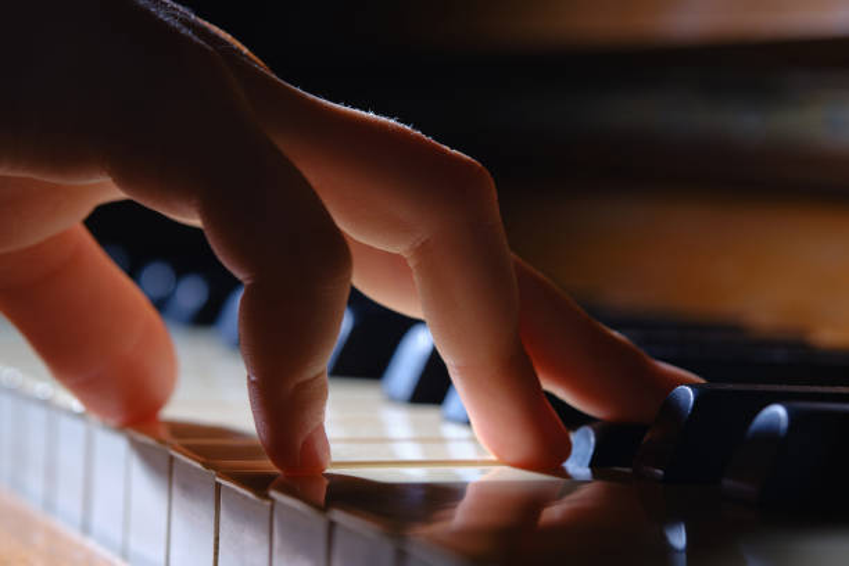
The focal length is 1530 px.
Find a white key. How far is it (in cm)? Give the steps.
Position in the image: (108, 489)
Opposite edges: (106, 427), (111, 551)
Apparent size = sqrt((111 - 106)^2 + (551 - 427)^2) = 124 px
Real size: about 2.2 cm
Distance from the camera = focal length * real size / apparent size = 1530 * 2.2 / 124 = 27.1 cm
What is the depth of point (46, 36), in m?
0.219
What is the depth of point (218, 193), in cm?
21.5
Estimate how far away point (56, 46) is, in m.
0.219
